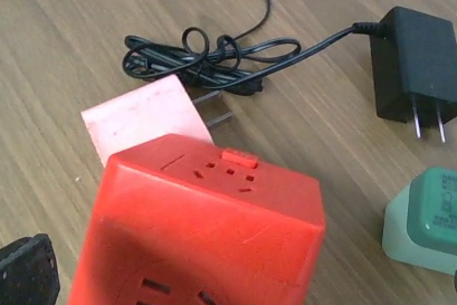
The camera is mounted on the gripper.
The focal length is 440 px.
1. If a sheet slid horizontally across the camera's lens and covered the green plug before the red cube socket adapter at (x=206, y=232), which side did it come in from, right or left?
right
2. Holding the gripper still, which way must the black adapter at (x=419, y=82) be shifted, left or right as the camera sees it, to end up at the gripper?
left
3. If I flick the green plug sideways toward whichever left-or-right border of the image is closest, does it go left or right?
right
4. In the camera's image, would moving the black adapter at (x=419, y=82) straight to the left head it toward the red cube socket adapter at (x=206, y=232)?
yes
5. If the image is read out row by row starting from the top, is the green plug reached after the black adapter at (x=419, y=82)?
yes
